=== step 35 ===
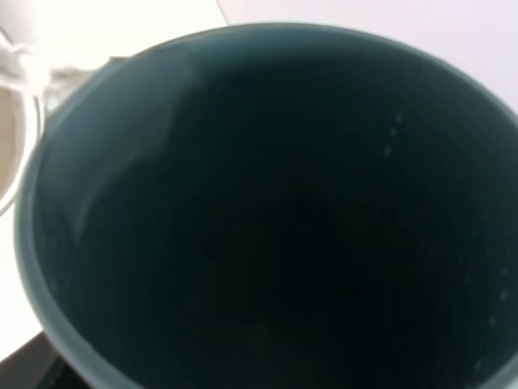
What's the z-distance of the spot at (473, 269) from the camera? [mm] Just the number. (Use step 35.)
107
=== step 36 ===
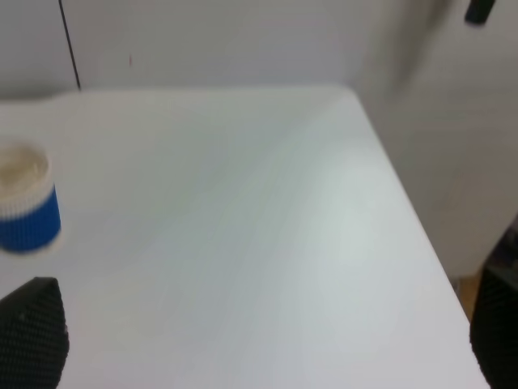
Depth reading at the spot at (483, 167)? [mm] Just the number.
914
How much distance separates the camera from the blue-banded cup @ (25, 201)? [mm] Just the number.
414
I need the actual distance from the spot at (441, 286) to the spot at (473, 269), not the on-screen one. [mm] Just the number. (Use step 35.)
13
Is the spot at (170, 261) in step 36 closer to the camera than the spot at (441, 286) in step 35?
No
